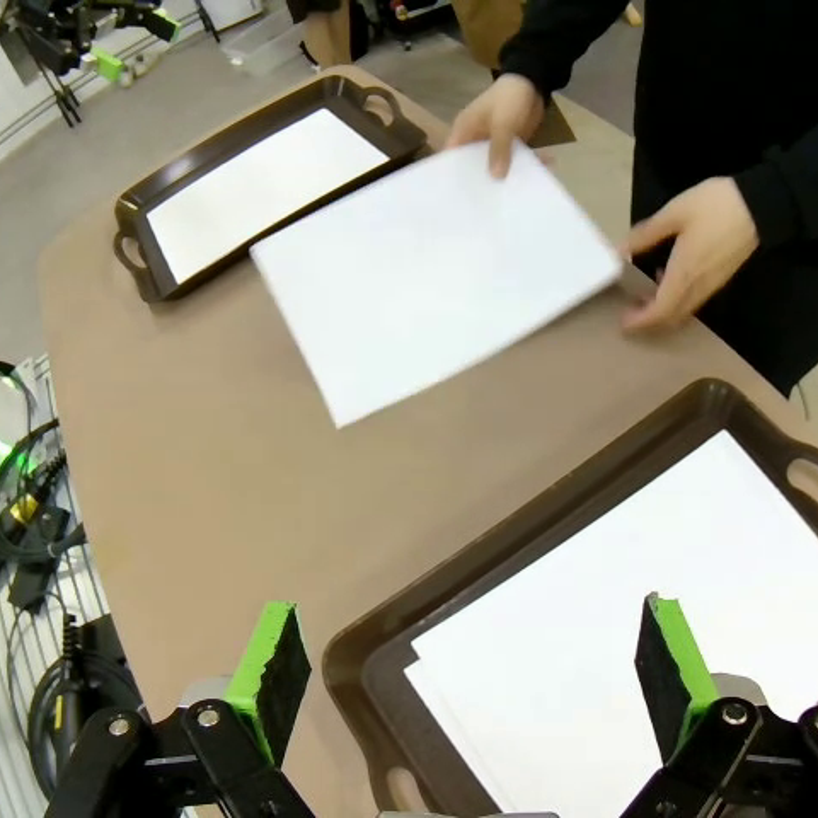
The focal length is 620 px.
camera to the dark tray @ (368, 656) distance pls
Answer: 16.8 inches.
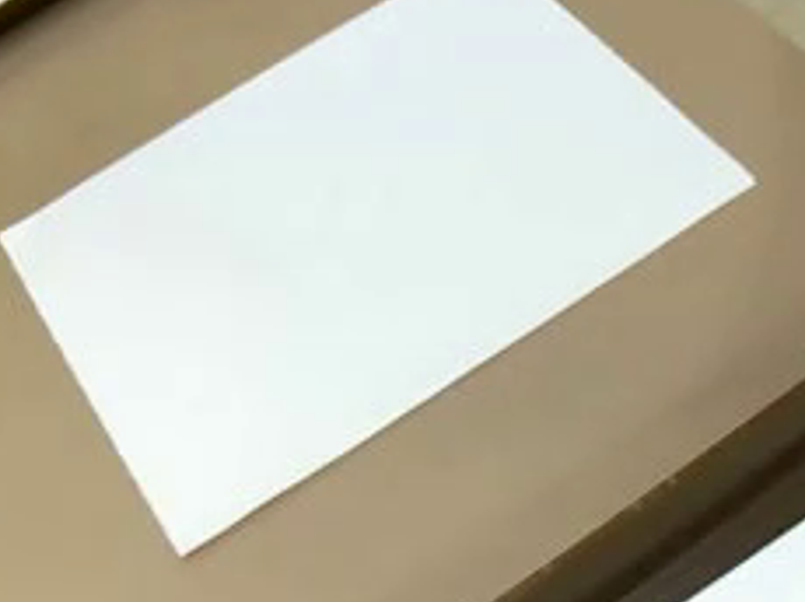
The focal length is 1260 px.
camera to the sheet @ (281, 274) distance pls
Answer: 22.0 inches.
